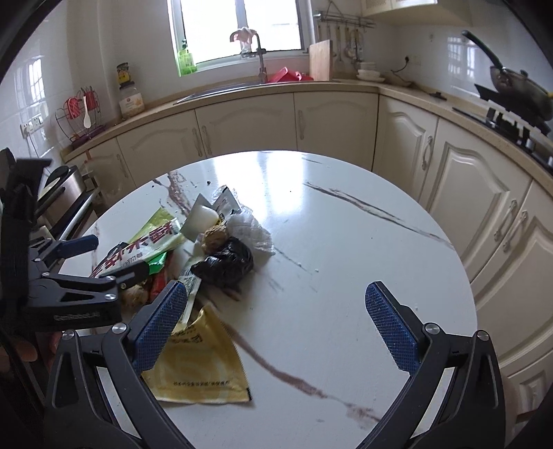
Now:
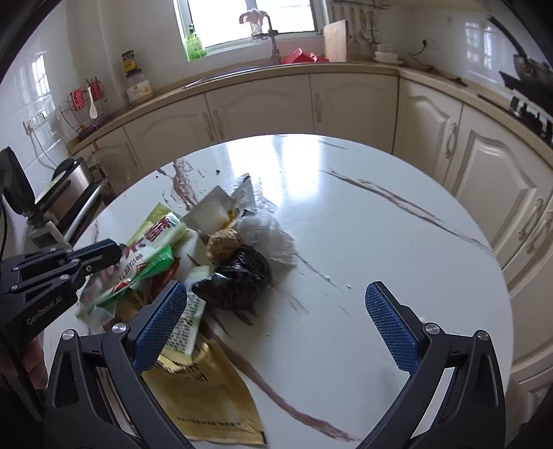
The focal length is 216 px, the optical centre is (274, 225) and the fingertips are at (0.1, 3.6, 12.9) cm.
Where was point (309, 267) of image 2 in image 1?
[284, 256]
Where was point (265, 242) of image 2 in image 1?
[248, 235]
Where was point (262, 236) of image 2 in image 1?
[245, 231]
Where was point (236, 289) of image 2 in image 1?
[226, 268]
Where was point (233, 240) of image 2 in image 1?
[223, 232]
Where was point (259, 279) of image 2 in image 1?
[244, 262]
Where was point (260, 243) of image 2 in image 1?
[244, 236]
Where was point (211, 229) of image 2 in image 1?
[205, 228]
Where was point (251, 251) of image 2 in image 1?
[237, 242]
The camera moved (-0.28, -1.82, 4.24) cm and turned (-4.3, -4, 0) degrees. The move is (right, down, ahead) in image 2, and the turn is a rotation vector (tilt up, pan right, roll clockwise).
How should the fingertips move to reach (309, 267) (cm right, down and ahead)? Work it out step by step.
Same point in image 1: (284, 256)
Lens distortion: small
With the camera's turn undone = (284, 256) rotated by (4.3, 4, 0) degrees = (299, 240)
Shift in y = 240 - 267 = -27 px
Pixels from centre = 240 - 225 = 15 px
Depth = (focal length * move down - pixels from centre * move ahead) / shift = (216 * (-1.82) - 15 * 4.24) / (-27) = (-393.12 - 63.6) / (-27) = -456.72 / (-27) = 16.9 cm
Right of the camera = (x - centre x) * depth / focal length = (309 - 274) * 16.9 / 216 = 2.7 cm
Down from the camera = (y - centre y) * depth / focal length = (267 - 225) * 16.9 / 216 = 3.3 cm
From the fingertips = (right, down, depth) - fingertips = (2.7, 3.3, 16.9) - (0.1, 3.6, 12.9) = (2.6, -0.3, 4.0) cm
Would the fingertips close on that exact spot? no
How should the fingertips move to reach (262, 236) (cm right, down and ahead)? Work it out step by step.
Same point in image 1: (245, 231)
Lens distortion: small
With the camera's turn undone = (245, 231) rotated by (4.3, 4, 0) degrees = (260, 215)
Shift in y = 215 - 236 = -21 px
Pixels from centre = 215 - 225 = -10 px
Depth = (focal length * move down - pixels from centre * move ahead) / shift = (216 * (-1.82) - (-10) * 4.24) / (-21) = (-393.12 - (-42.4)) / (-21) = -350.72 / (-21) = 16.7 cm
Right of the camera = (x - centre x) * depth / focal length = (262 - 274) * 16.7 / 216 = -0.9 cm
Down from the camera = (y - centre y) * depth / focal length = (236 - 225) * 16.7 / 216 = 0.9 cm
From the fingertips = (right, down, depth) - fingertips = (-0.9, 0.9, 16.7) - (0.1, 3.6, 12.9) = (-1.0, -2.7, 3.8) cm
Would the fingertips close on that exact spot? no
